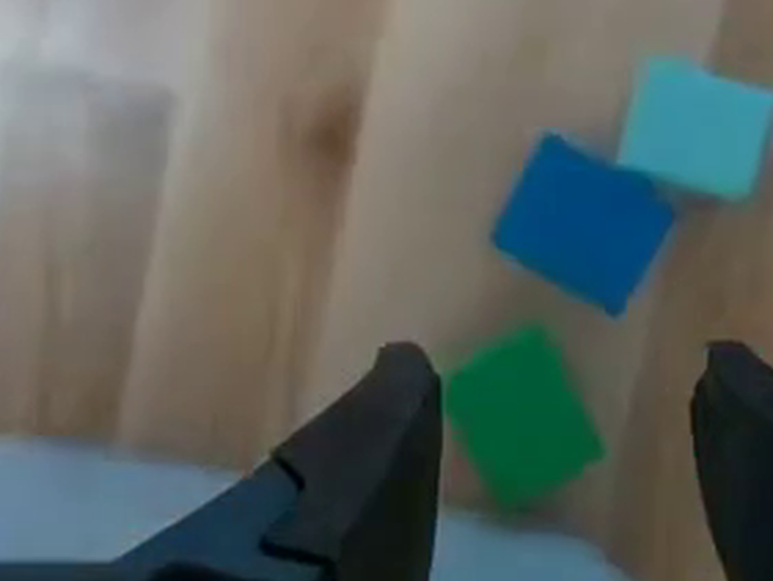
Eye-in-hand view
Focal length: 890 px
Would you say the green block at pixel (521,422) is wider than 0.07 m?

no

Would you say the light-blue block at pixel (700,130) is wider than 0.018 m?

yes

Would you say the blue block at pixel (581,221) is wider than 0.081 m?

no

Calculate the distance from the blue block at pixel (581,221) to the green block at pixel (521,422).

0.051 m

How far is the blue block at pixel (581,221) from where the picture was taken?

0.216 m

